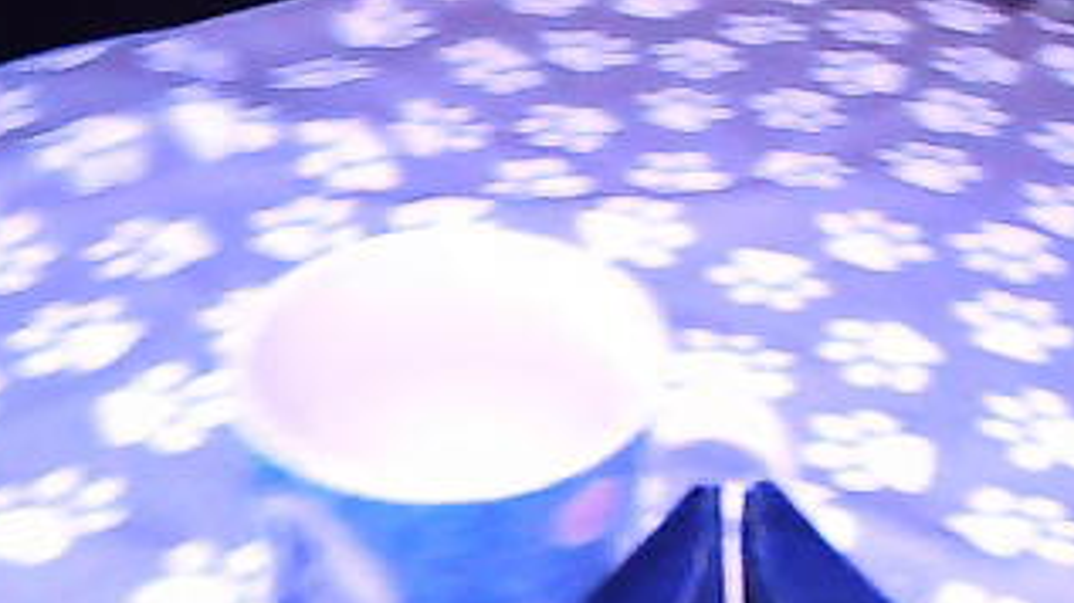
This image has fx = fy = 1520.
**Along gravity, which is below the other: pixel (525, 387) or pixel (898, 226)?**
pixel (898, 226)

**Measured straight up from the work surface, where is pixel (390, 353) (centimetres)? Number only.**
5.3

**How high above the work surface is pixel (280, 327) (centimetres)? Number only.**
7.2

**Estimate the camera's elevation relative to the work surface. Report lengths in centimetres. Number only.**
26.4

